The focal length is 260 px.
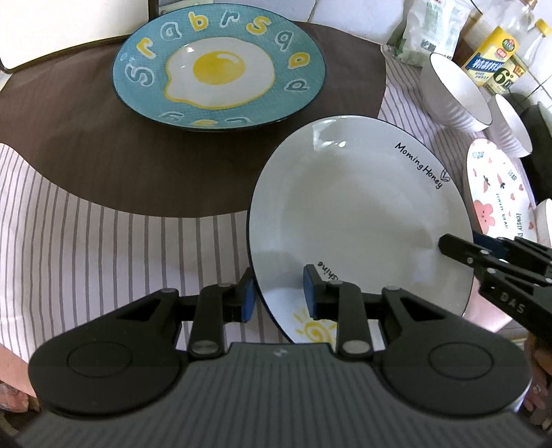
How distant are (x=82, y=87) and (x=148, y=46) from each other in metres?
0.093

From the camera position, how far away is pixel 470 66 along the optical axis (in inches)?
9.86

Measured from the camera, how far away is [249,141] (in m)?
0.197

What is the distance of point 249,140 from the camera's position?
0.648 feet

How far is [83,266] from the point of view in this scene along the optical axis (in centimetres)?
14.8

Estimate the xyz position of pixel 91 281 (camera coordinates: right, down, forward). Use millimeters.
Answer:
(-134, 40, 147)

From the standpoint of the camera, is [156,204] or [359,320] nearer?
[359,320]

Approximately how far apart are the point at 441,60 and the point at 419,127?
12.9 centimetres

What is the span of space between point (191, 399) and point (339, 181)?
0.175 metres

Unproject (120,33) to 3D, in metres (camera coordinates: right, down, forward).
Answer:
(-0.181, -0.220, 0.192)

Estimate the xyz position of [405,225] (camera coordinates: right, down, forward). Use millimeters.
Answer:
(106, 1, 198)

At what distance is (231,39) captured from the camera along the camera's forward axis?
0.698ft

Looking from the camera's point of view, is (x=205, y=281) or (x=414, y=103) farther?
(x=414, y=103)

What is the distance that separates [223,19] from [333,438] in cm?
31.3

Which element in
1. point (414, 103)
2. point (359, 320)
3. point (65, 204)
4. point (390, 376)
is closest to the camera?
point (390, 376)

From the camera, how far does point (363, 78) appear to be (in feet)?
0.820

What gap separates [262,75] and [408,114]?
168 mm

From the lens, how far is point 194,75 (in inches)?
7.68

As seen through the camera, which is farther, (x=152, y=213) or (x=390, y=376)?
(x=152, y=213)

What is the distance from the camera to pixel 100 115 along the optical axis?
18.5cm

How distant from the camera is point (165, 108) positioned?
17.5 centimetres

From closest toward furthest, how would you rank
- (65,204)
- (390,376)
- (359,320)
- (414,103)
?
(390,376) < (359,320) < (65,204) < (414,103)

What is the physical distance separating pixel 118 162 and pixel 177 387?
188 millimetres
